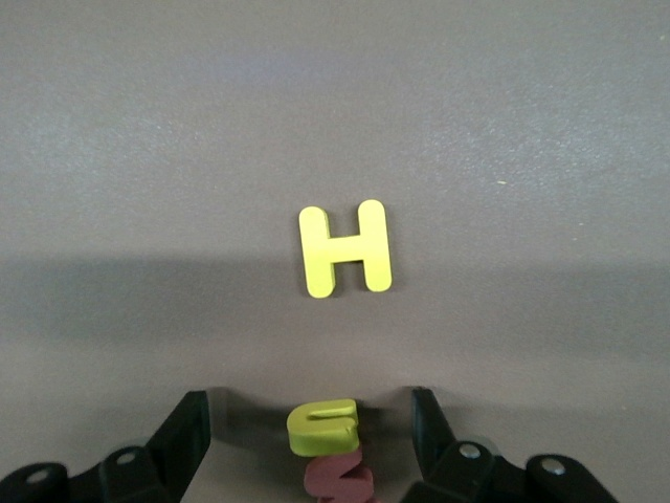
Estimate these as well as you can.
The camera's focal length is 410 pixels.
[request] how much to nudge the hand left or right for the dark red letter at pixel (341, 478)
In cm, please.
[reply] 1.2 centimetres right
